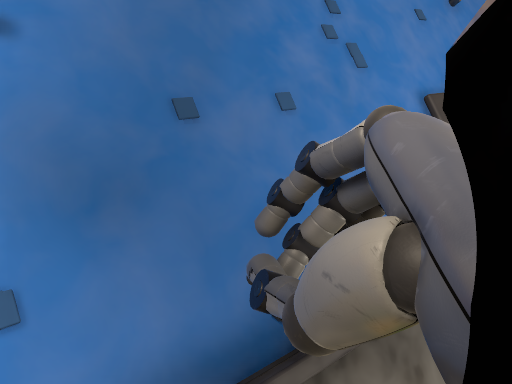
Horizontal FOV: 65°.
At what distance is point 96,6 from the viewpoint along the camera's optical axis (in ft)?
0.870

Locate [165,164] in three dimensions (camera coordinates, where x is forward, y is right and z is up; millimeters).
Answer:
(251, -56, 17)

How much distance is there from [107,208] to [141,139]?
50 millimetres

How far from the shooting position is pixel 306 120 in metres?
0.332

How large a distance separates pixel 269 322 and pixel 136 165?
126 mm

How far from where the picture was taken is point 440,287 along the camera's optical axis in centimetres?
8.1

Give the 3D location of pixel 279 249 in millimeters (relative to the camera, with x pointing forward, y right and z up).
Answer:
(273, 16, -39)

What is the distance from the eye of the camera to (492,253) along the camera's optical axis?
1.7 cm

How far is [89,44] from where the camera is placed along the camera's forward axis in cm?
25.3

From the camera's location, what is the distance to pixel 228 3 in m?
0.333

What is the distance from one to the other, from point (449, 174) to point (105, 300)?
0.576 ft

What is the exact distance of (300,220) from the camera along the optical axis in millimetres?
291

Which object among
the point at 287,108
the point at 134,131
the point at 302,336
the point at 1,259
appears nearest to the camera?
the point at 302,336

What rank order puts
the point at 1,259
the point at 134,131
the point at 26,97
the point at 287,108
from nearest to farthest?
the point at 1,259, the point at 26,97, the point at 134,131, the point at 287,108

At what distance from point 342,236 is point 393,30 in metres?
0.426

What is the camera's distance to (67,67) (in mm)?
240

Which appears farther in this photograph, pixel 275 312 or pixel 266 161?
pixel 266 161

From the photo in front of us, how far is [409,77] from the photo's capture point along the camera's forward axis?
1.450 feet

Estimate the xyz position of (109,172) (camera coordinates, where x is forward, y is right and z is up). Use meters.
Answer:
(0.231, -0.084, 0.011)

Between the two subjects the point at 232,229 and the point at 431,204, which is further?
the point at 232,229

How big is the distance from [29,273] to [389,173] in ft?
0.567

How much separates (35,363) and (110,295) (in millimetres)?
43

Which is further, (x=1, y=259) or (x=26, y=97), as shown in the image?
(x=26, y=97)
